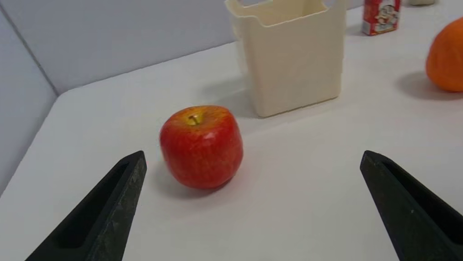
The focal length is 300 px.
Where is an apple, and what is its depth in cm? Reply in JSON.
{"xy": [201, 144], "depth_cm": 24.3}
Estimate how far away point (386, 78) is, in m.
0.378
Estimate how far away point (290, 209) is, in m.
0.250
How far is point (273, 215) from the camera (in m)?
0.249
